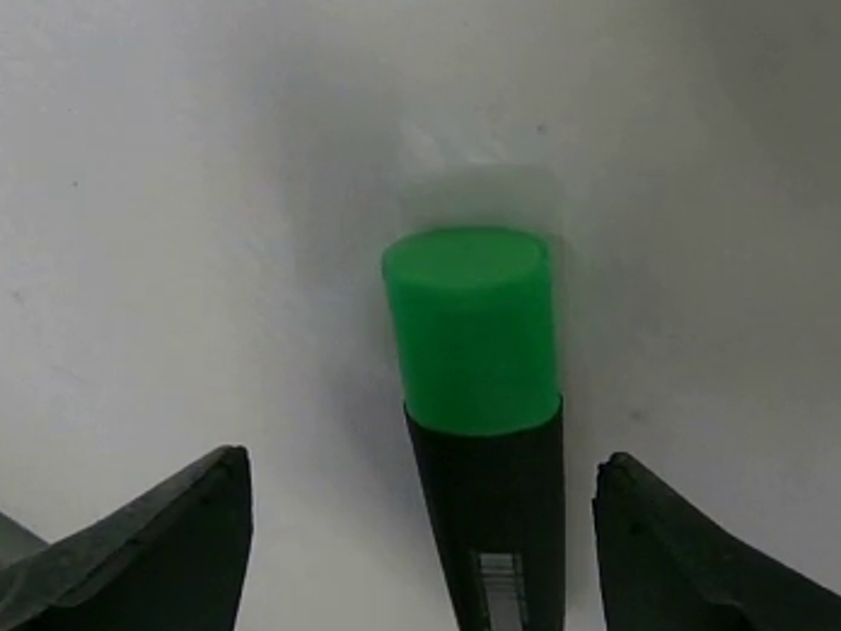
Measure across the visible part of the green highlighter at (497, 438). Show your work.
Actual size ≈ 2.6 cm
Endpoints: (414, 445), (561, 433)
Size in the image = √((561 - 414)² + (445 - 433)²) = 147 px
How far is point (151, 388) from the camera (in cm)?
18.5
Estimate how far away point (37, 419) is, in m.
0.196
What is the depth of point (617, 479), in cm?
12.8
